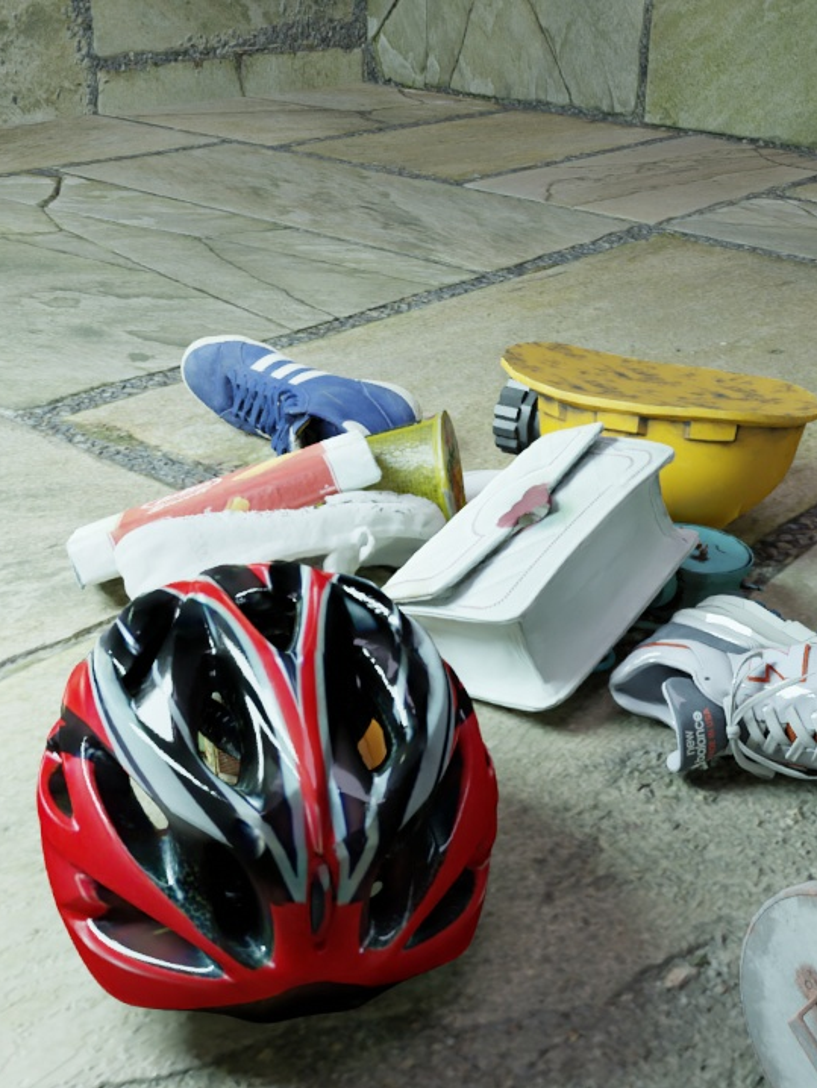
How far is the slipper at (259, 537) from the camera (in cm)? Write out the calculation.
Edges: (115, 564), (443, 518)
Real size across the line of sight ~ 23.2 cm
Size in pixels = sqrt((443 - 115)**2 + (564 - 518)**2) = 331 px
Focal length ~ 1390 px
Distance from the camera = focal length * real size / size in pixels = 1390 * 23.2 / 331 = 97.4 cm
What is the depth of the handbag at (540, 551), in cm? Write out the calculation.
Edges: (447, 663), (672, 450)
Real size across the line of sight ~ 20.4 cm
Size in pixels = sqrt((672 - 447)**2 + (663 - 450)**2) = 310 px
Distance from the camera = focal length * real size / size in pixels = 1390 * 20.4 / 310 = 91.5 cm
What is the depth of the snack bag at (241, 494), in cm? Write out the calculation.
Edges: (70, 561), (372, 452)
Real size across the line of sight ~ 23.0 cm
Size in pixels = sqrt((372 - 70)**2 + (561 - 452)**2) = 321 px
Distance from the camera = focal length * real size / size in pixels = 1390 * 23.0 / 321 = 99.6 cm
